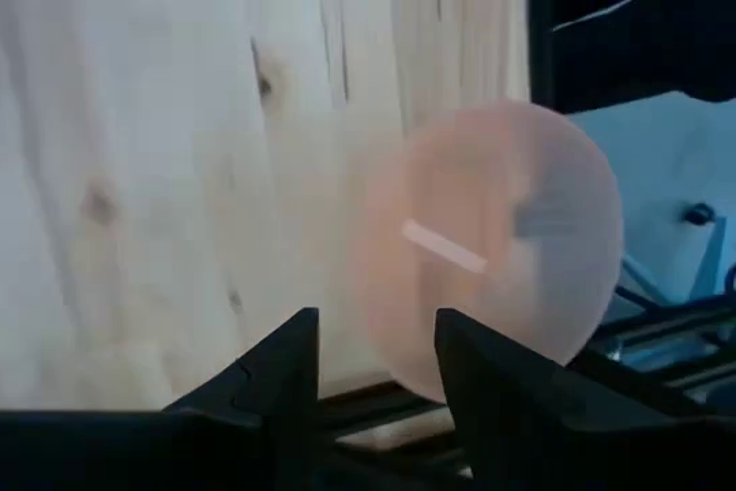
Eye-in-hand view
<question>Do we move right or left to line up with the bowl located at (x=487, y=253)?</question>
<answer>Right</answer>
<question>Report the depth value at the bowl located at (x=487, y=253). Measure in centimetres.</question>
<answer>36.4cm</answer>
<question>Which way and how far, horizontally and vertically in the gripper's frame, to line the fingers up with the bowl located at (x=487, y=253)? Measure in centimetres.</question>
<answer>12.0cm right, 7.1cm down</answer>
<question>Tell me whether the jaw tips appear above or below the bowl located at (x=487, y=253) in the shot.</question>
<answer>Below</answer>
